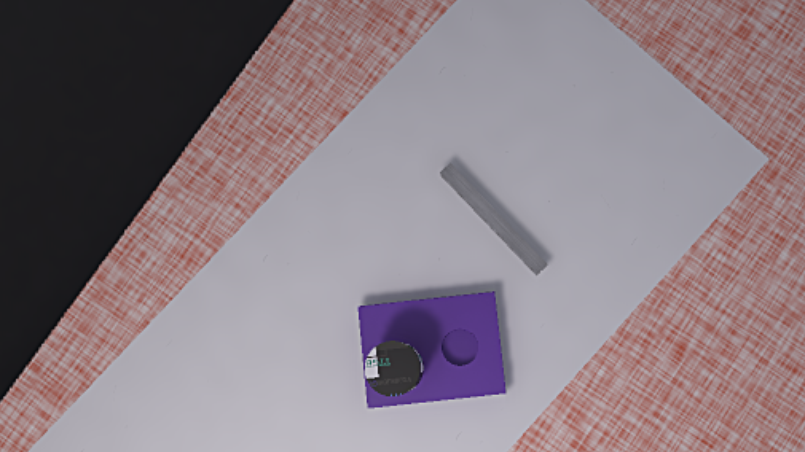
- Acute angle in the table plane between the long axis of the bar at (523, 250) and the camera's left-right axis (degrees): 47
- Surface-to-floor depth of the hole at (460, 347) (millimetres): 11
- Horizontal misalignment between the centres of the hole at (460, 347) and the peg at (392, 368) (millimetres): 56
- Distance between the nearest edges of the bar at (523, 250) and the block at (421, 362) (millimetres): 38
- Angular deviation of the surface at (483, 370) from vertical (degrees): 90
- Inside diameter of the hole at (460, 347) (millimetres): 31
